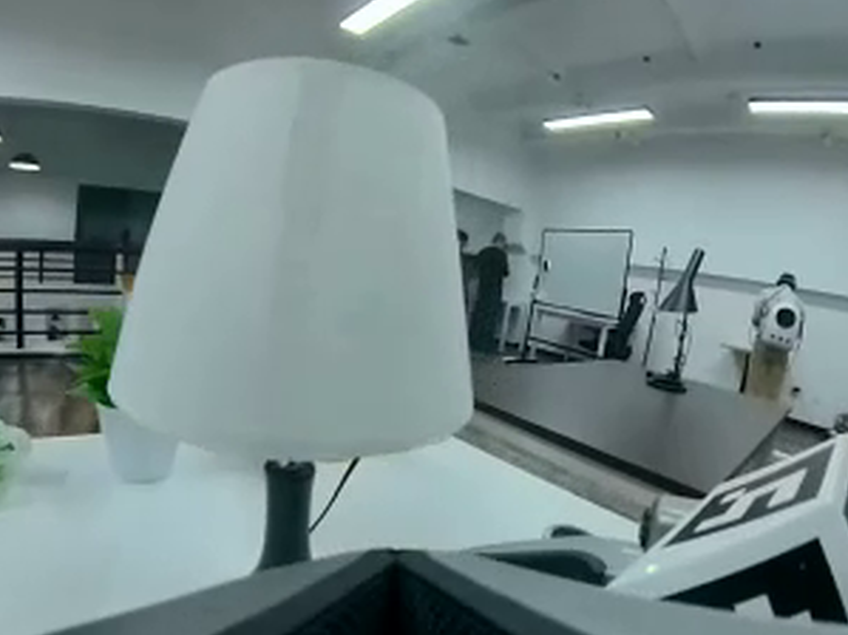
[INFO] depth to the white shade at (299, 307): 16.2 centimeters.
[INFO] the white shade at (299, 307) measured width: 14.8 centimeters.
